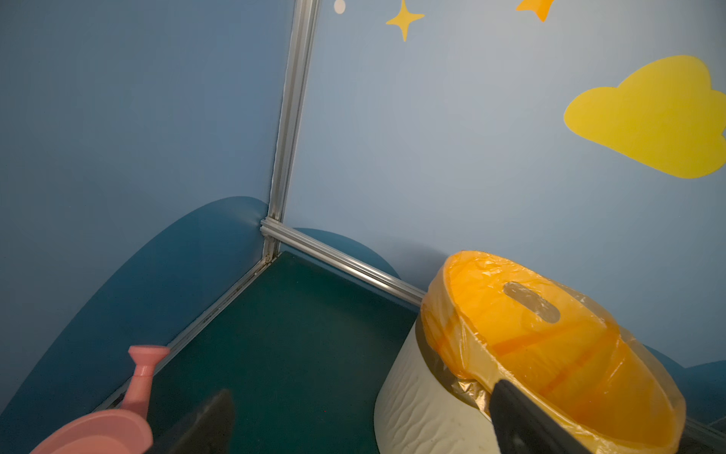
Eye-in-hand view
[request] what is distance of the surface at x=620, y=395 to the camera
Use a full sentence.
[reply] From where the picture was taken, the surface at x=620, y=395 is about 29.3 cm away.
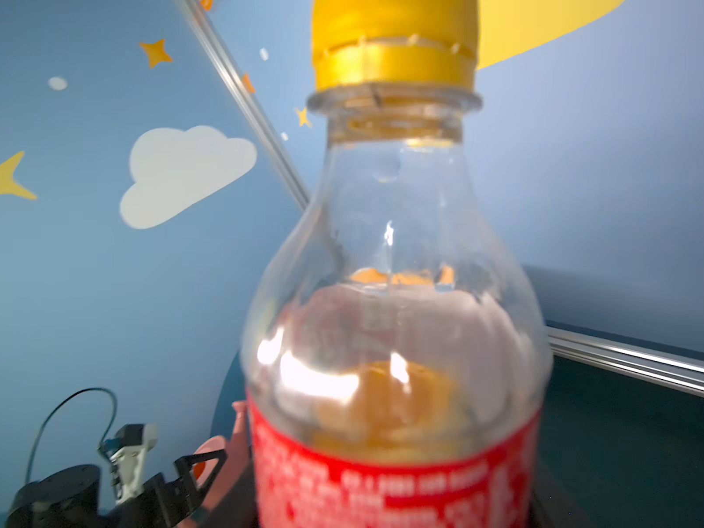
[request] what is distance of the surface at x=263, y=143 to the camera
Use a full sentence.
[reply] From where the picture was taken, the surface at x=263, y=143 is about 74.0 cm away.
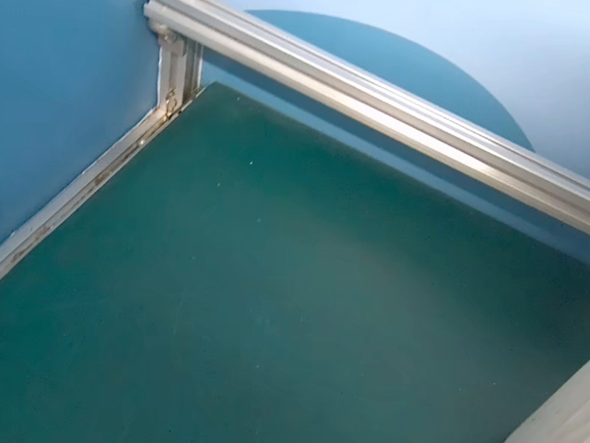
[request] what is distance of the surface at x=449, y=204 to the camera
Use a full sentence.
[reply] From where the picture was taken, the surface at x=449, y=204 is about 50.4 cm away.
